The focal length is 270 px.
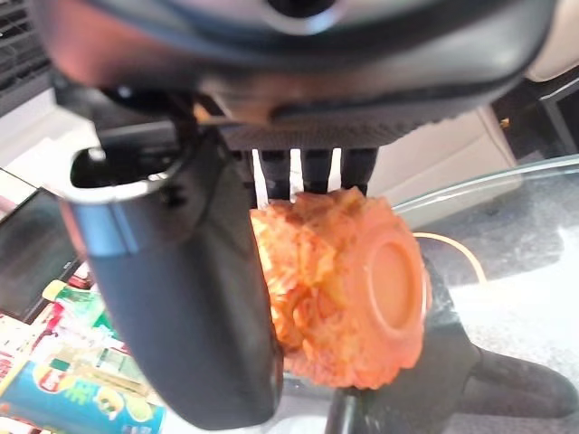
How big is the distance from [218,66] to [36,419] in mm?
459

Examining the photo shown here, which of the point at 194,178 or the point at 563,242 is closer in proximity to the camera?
the point at 194,178

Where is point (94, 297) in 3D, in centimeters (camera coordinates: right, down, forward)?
(-29.9, 11.1, 42.7)

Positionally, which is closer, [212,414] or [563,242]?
[212,414]

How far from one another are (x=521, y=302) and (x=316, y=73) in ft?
0.658

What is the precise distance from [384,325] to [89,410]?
40.3cm

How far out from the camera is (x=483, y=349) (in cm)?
17.0

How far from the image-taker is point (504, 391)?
150mm

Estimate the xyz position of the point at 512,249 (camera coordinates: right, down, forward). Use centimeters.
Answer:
(15.8, 1.6, 19.2)

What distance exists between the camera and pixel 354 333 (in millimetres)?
98

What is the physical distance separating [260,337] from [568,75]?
24.16 inches

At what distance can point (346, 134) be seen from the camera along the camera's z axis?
72 millimetres

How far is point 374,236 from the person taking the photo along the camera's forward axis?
0.364ft

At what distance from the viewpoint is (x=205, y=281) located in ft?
0.170

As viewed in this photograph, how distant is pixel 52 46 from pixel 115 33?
1.2 cm

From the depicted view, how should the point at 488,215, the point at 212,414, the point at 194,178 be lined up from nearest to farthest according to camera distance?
1. the point at 194,178
2. the point at 212,414
3. the point at 488,215

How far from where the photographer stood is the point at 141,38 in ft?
0.126

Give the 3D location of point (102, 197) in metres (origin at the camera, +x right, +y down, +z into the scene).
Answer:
(-0.027, -0.004, 0.041)

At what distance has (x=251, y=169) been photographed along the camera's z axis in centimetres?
13.0

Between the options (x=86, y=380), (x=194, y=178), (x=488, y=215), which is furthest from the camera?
(x=86, y=380)

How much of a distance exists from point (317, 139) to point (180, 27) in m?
0.044

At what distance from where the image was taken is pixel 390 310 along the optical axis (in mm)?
108

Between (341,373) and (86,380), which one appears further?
(86,380)
